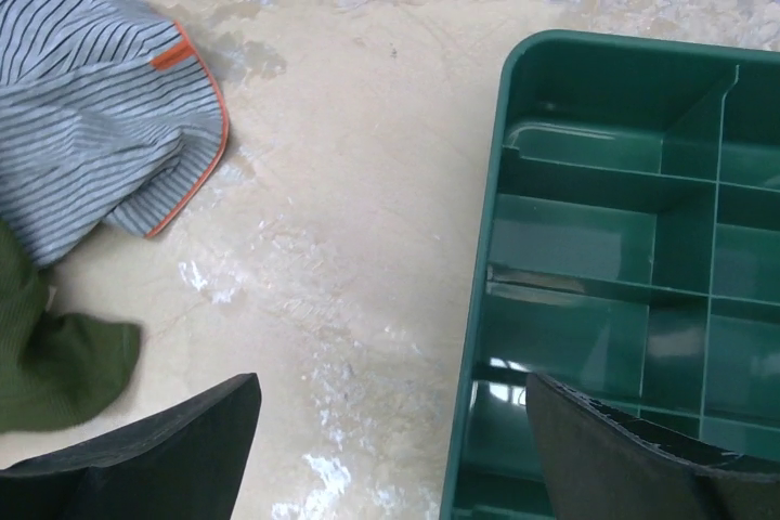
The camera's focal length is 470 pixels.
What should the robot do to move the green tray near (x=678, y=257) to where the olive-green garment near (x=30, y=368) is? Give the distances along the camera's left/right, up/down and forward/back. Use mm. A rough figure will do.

left by 379 mm, down by 66 mm, forward by 1 mm

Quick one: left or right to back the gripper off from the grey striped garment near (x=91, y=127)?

right

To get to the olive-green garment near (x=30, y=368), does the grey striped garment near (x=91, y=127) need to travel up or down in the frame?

down

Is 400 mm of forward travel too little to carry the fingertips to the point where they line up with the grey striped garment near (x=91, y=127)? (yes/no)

no

